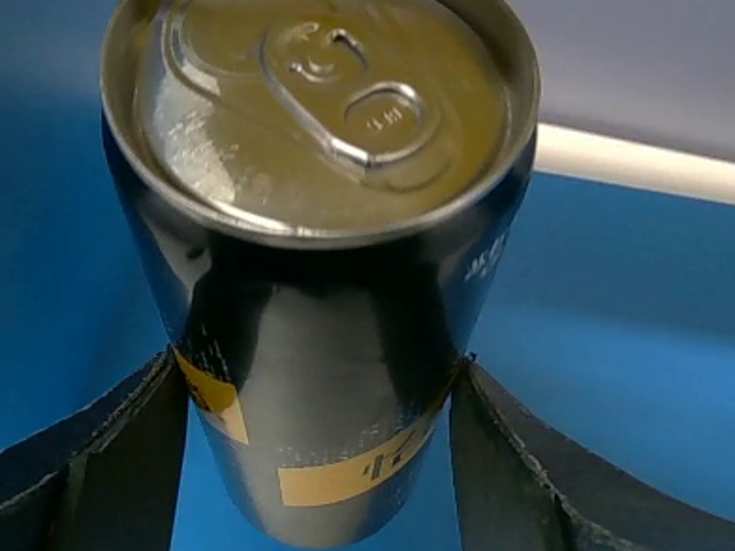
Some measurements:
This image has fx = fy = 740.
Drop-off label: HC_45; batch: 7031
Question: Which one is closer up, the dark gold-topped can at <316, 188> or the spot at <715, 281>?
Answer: The dark gold-topped can at <316, 188>.

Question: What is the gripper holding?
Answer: a dark drink can

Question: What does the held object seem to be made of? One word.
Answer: Metal

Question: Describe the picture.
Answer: A dark can with a gold top and a pull tab is held between two black gripper fingers above a blue surface.

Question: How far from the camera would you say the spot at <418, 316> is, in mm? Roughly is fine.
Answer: About 101 millimeters.

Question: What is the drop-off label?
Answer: The drop-off label is HC_45.

